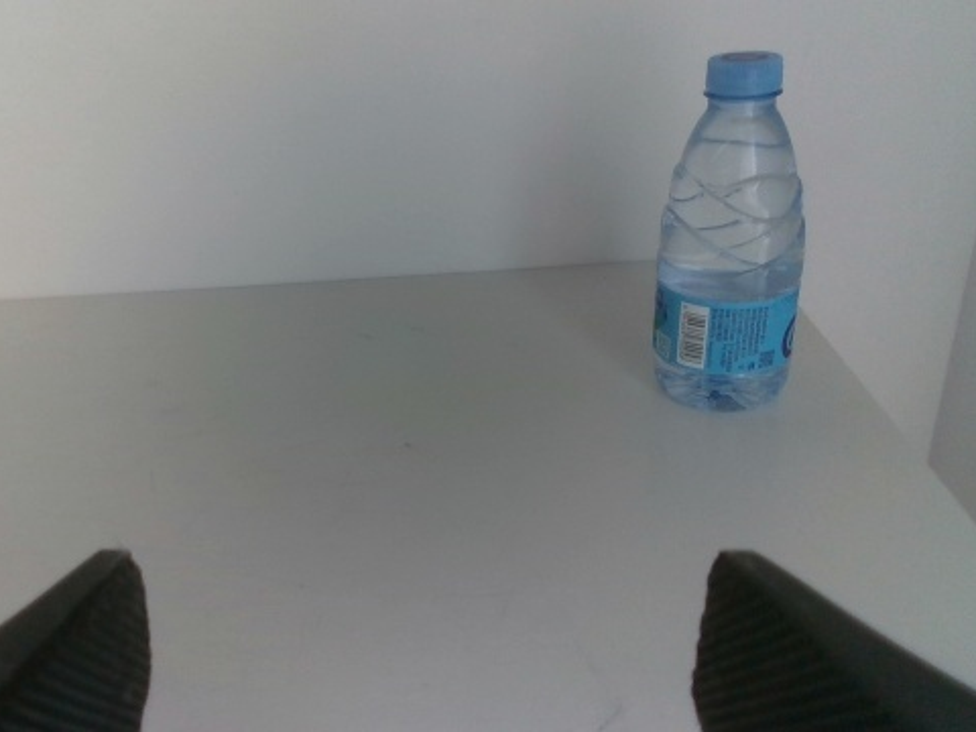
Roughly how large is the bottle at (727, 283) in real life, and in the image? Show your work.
True size ≈ 16.3 cm
Edges: (718, 408), (746, 53)
Size in pixels = √((746 − 718)² + (408 − 53)²) = 356 px
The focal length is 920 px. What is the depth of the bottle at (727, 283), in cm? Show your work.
Distance from the camera = focal length × true size ÷ size in pixels = 920 × 16.3 ÷ 356 = 42.1 cm
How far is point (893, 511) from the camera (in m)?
0.38
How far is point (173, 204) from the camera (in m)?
0.63
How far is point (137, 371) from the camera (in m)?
0.55
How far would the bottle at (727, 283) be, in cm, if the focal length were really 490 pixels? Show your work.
Distance from the camera = focal length × true size ÷ size in pixels = 490 × 16.3 ÷ 356 = 22.4 cm
